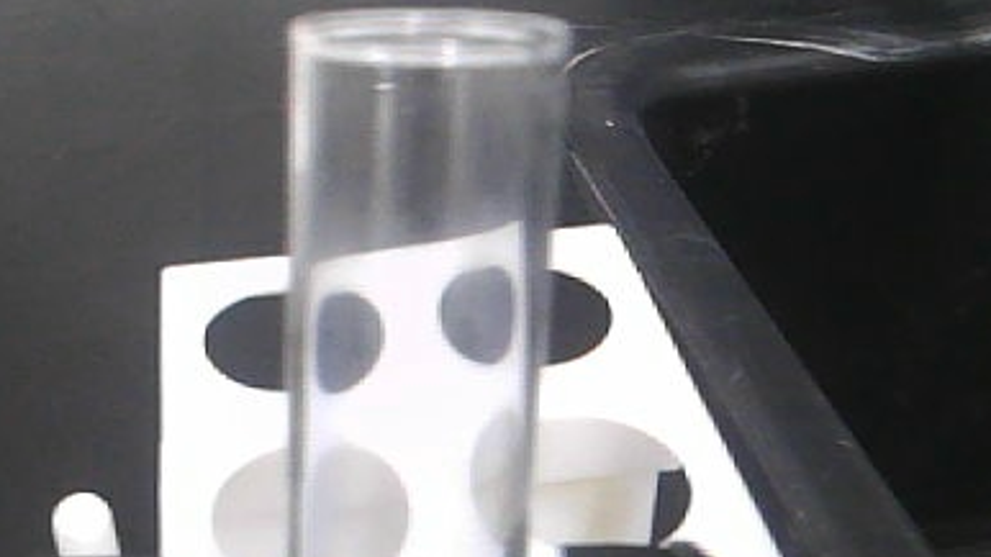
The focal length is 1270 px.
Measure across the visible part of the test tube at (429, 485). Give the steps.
Physical size ≈ 1.9 cm
Opposite edges: (291, 483), (527, 487)
Apparent size = √((527 − 291)² + (487 − 483)²) = 236 px
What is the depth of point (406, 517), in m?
0.101
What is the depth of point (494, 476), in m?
0.101
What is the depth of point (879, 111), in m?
0.431
